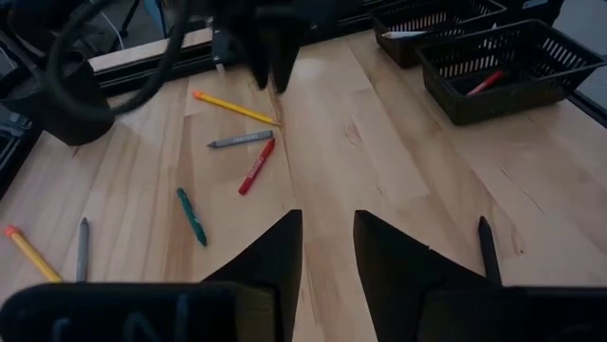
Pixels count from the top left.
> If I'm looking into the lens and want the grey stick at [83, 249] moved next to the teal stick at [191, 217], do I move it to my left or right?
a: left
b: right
a
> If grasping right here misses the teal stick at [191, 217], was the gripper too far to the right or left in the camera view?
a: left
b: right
b
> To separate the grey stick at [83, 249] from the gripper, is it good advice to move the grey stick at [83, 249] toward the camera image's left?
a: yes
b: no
a
